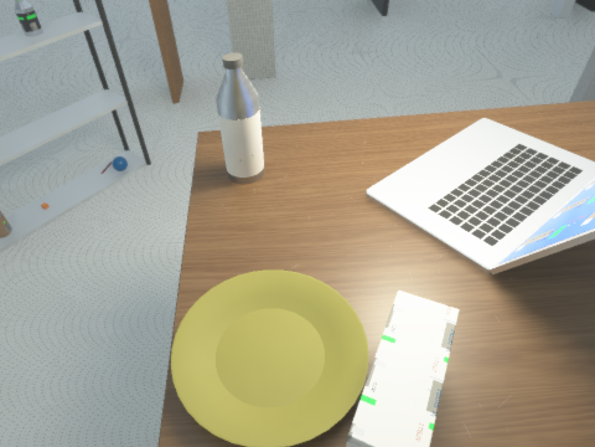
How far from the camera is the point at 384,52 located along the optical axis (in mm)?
2639

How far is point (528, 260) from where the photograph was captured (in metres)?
0.546

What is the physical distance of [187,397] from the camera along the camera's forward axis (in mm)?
457

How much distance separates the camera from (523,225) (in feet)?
2.168

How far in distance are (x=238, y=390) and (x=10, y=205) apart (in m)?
1.638

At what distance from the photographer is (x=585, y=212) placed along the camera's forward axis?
1.835 ft

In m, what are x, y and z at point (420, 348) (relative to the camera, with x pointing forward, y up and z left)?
(0.429, -0.123, -0.120)

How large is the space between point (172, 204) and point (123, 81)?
1.619ft

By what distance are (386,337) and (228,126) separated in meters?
0.417

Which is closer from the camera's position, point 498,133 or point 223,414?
point 223,414

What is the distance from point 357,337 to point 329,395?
78 mm

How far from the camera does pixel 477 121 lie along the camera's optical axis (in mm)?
877

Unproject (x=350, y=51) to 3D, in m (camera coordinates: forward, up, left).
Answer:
(2.669, 1.043, -0.315)

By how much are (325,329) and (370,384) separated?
0.140 metres

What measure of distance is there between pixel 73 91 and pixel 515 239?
2492 millimetres

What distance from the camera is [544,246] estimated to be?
532 mm

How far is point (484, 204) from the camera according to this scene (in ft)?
2.280

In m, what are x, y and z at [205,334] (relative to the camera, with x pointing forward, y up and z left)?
(0.527, -0.139, 0.116)

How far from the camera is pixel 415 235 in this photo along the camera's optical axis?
0.665 m
